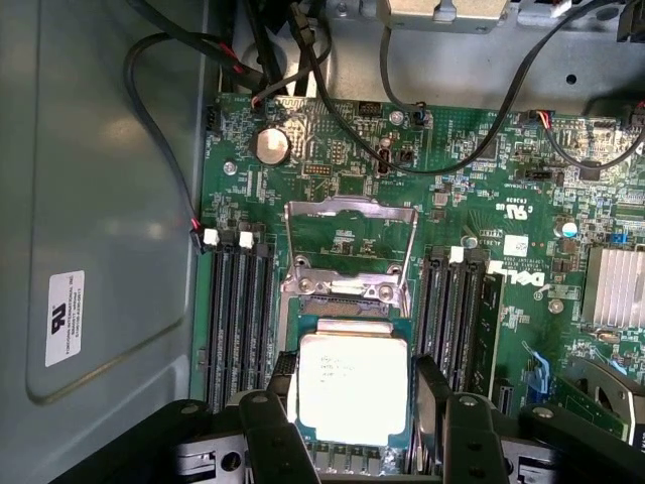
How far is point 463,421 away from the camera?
0.293 ft

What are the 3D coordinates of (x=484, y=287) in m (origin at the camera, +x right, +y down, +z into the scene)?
(0.089, 0.023, 0.218)

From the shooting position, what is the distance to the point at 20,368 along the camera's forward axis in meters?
0.116

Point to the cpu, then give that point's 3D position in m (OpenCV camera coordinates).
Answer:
[353,389], at (0.011, 0.051, 0.140)

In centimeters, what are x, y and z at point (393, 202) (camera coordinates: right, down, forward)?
(4.1, -2.5, 22.9)

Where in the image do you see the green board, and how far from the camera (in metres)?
(454,208), 0.226 metres

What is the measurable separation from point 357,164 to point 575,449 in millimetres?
174

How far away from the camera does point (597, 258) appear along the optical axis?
21.4 centimetres

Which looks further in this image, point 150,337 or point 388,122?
point 388,122

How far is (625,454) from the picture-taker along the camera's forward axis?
0.080 meters

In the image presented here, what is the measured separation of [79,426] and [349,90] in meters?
0.215

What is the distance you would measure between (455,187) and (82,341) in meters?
0.195

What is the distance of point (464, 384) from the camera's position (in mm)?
229

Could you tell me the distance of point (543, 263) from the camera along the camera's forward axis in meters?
0.225

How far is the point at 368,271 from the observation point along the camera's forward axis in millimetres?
227

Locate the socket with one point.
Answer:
[346, 306]

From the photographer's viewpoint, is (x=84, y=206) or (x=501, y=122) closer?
(x=84, y=206)

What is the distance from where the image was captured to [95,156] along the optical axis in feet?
0.465

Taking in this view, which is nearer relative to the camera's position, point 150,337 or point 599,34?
point 150,337

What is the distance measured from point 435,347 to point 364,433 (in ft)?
0.342
